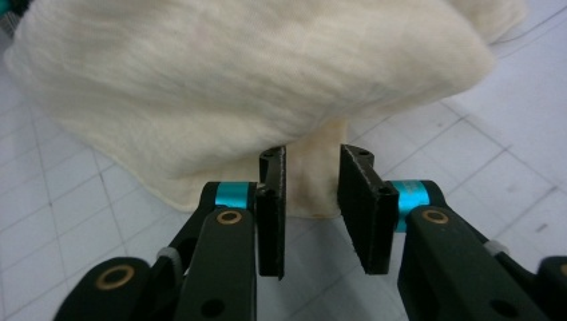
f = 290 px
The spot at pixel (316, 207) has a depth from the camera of 9.6 cm.
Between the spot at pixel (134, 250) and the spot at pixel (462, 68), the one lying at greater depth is the spot at pixel (134, 250).
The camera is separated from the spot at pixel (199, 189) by 10.4 cm.
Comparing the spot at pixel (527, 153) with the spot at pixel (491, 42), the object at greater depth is the spot at pixel (491, 42).
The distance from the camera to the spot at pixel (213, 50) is 9.5 cm.
